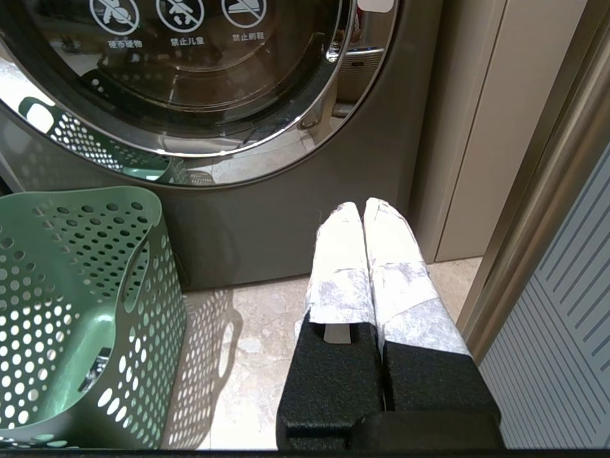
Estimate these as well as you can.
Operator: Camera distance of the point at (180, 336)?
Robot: ~0.777 meters
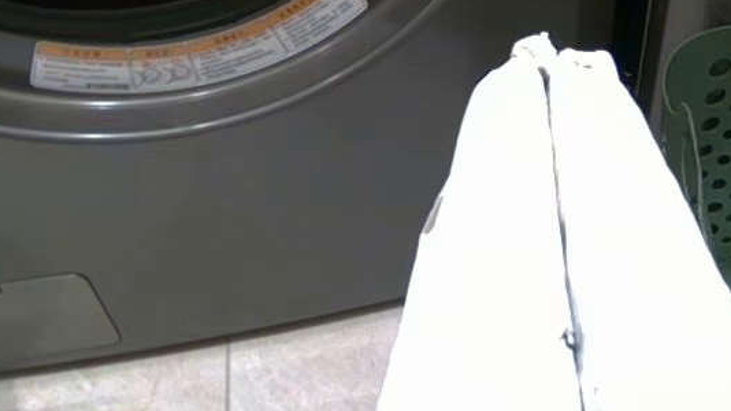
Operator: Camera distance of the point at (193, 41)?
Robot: ~0.648 meters
